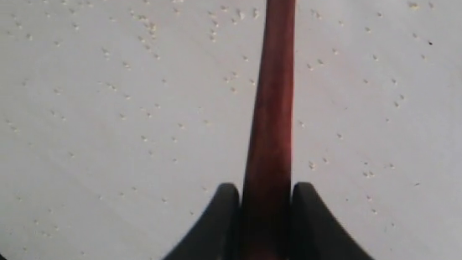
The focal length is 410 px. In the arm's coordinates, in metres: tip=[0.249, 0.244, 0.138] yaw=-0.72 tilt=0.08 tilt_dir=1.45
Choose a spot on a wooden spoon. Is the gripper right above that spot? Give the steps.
Wooden spoon: at (265, 210)
Spot straight below the gripper: (264, 213)
Gap right in the image: about 0.000 m
Gap up in the image: about 0.009 m
Image right, in the arm's axes = (cos(yaw), sin(yaw)) = (cos(-0.72), sin(-0.72)) = (0.752, -0.659)
Image up, in the arm's axes = (-sin(yaw), cos(yaw)) = (0.659, 0.752)
Move = gap right * image right + gap up * image up = 0.000 * (0.752, -0.659) + 0.009 * (0.659, 0.752) = (0.006, 0.007) m
New position = tip + move = (0.249, 0.244) + (0.006, 0.007) = (0.255, 0.251) m
Length of the move = sqrt(0.006^2 + 0.007^2) = 0.009 m
Lined up (within 0.02 m)? 0.009 < 0.02, so yes
